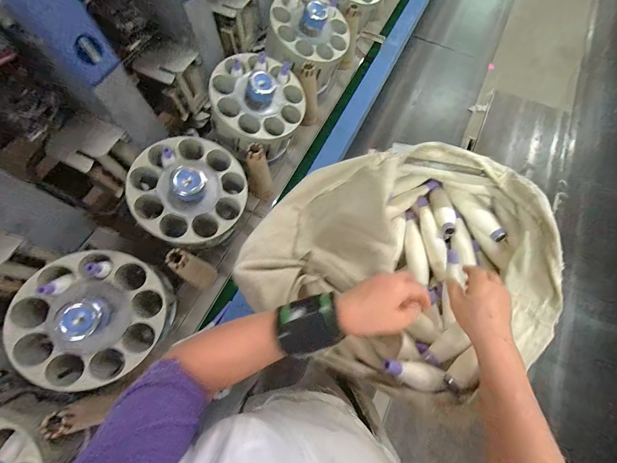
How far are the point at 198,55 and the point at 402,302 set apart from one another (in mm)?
853

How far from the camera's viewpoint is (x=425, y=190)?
1.937 ft

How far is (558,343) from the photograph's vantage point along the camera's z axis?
123.1 cm

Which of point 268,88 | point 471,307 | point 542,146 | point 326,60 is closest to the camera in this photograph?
point 471,307

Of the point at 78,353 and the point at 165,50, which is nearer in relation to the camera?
the point at 78,353

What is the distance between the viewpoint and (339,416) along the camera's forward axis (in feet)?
1.051

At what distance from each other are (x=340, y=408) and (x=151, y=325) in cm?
41.1

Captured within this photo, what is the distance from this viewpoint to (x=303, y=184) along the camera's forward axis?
0.541 metres

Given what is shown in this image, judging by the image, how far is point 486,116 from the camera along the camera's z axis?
68.82 inches

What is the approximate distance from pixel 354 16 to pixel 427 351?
1.016m

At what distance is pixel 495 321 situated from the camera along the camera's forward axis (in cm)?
32.4

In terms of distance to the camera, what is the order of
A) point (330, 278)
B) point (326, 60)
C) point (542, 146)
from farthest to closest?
point (542, 146) → point (326, 60) → point (330, 278)

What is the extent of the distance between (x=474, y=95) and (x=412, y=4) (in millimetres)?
757

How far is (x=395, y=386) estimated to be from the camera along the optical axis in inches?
15.43

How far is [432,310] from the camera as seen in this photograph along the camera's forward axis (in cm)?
49.0

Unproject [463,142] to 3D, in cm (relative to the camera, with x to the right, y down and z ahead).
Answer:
(97.1, -55.7, 165.0)

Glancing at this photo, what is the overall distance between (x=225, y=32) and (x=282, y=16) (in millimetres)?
217

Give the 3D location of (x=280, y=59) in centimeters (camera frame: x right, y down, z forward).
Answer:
(-8.4, -51.2, 78.3)

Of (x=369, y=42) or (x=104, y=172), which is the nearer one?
(x=104, y=172)

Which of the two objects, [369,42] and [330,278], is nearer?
[330,278]

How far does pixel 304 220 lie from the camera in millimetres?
523

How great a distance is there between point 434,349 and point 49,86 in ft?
2.928

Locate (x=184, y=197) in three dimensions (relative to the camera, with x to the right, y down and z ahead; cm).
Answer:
(-27.6, -7.6, 58.5)
